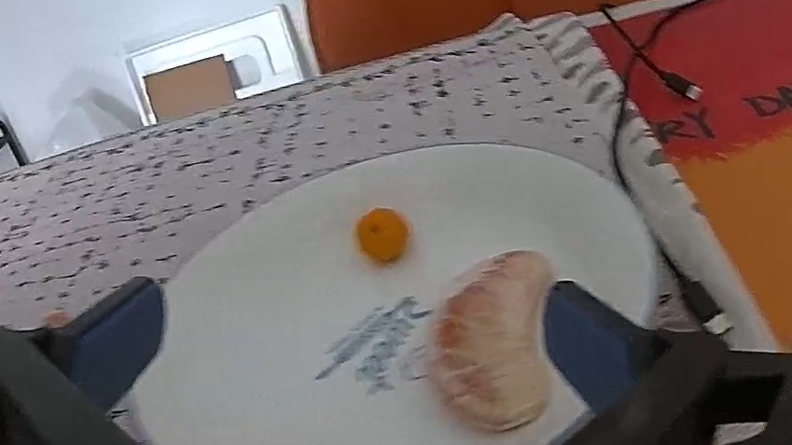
Does the small orange fruit fit in 0.04 m of space side to side? Yep
Estimate the true distance between the small orange fruit @ (382, 234) and the peeled pomelo segment @ (489, 350). (in m) Round it. 0.09
Which one's further back, the peeled pomelo segment or the white plate? white plate
